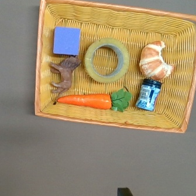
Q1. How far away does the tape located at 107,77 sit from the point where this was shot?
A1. around 0.583 metres

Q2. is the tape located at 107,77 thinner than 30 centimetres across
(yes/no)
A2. yes

